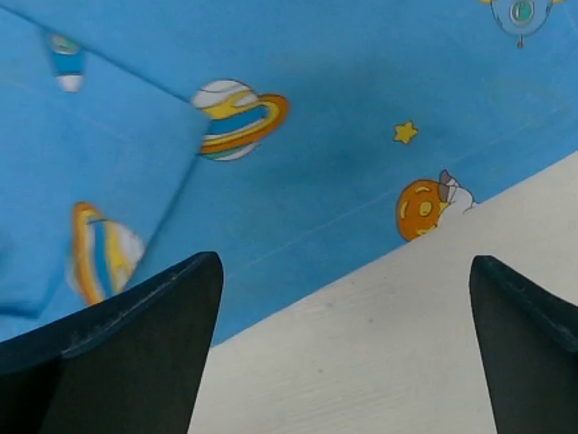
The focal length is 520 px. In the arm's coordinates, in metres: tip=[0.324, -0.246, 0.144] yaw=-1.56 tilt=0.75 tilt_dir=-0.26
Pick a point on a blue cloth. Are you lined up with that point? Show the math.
Blue cloth: at (394, 48)
Spot straight below the gripper: (297, 201)
Error right in the image ≈ 0.049 m
Error up in the image ≈ 0.076 m
Image right, in the arm's axes = (cos(yaw), sin(yaw)) = (cos(-1.56), sin(-1.56)) = (0.011, -1.000)
Image up, in the arm's axes = (-sin(yaw), cos(yaw)) = (1.000, 0.011)
Move = error right × image right + error up × image up = 0.049 × (0.011, -1.000) + 0.076 × (1.000, 0.011) = (0.077, -0.048) m
Goal = tip + move = (0.324, -0.246) + (0.077, -0.048) = (0.401, -0.294) m
Distance to move = √(0.077² + (-0.048)²) = 0.091 m
Lined up (within 0.02 m)? 0.091 ≥ 0.02, so no
